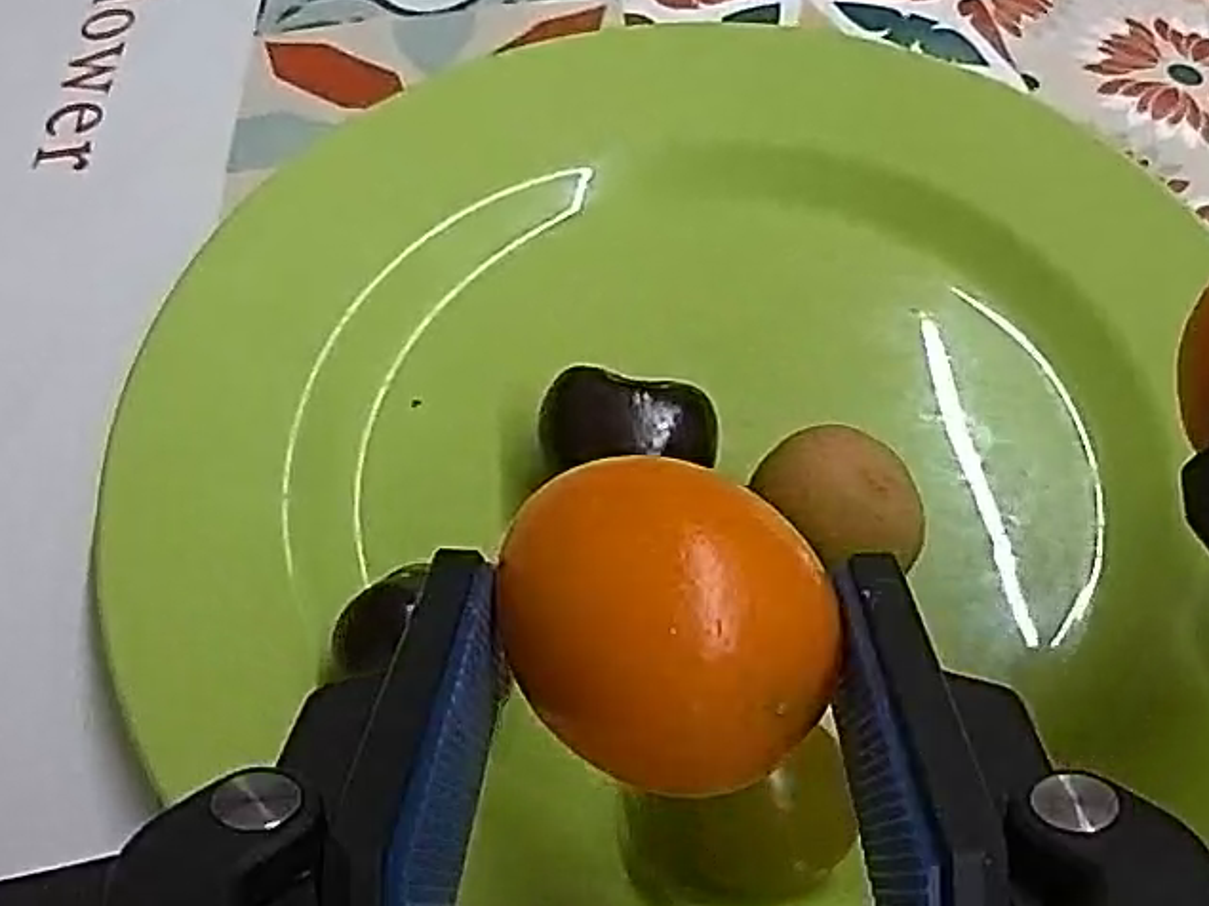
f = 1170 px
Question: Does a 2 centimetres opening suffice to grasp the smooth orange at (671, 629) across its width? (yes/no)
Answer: No

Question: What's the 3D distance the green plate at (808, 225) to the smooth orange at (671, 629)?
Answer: Around 15.0 centimetres, point to point.

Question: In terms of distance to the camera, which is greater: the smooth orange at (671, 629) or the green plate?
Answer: That's the green plate.

